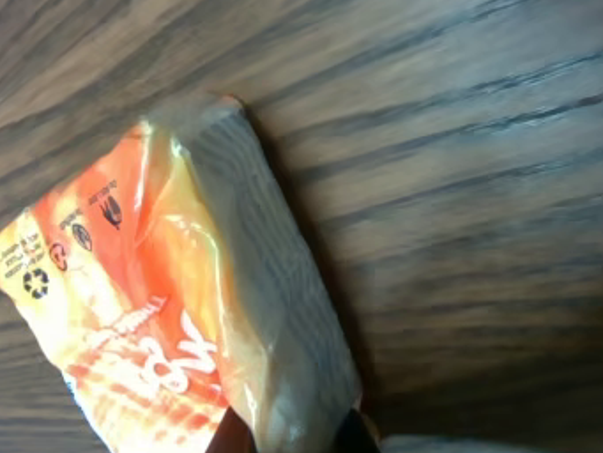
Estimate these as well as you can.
Q: Could you estimate how far pixel x=191, y=69 is from the camera?
A: 95 mm
Q: I'm checking: pixel x=587, y=275 further than 30 mm from the camera?
A: yes
Q: Give the depth of pixel x=283, y=30 relative to the camera.
A: 84 mm
Q: Please tell me the depth of pixel x=213, y=165 as seen from the camera.
A: 82 mm
Q: From where this photo was taken, how far away is pixel x=206, y=248?
A: 79 mm
Q: Tell me the distance from the viewpoint to pixel x=234, y=326.
A: 76 mm
Q: what depth is pixel x=195, y=220 at
A: 79 mm
